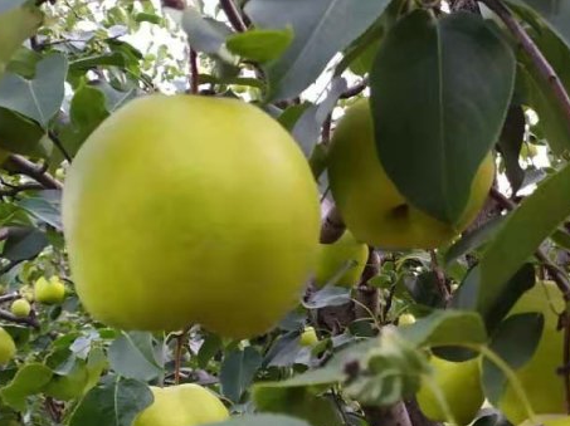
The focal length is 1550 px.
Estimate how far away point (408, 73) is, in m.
0.559
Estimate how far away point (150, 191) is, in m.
0.490
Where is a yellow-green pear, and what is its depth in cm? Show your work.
Pixel: (190, 216)
Edges: (62, 202), (317, 233)
Apparent span = sqrt((317 - 62)^2 + (233 - 202)^2) = 257 px
Physical span: about 8.3 cm
Depth = focal length * physical span / apparent span = 1550 * 8.3 / 257 = 50.1 cm
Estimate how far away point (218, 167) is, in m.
0.494
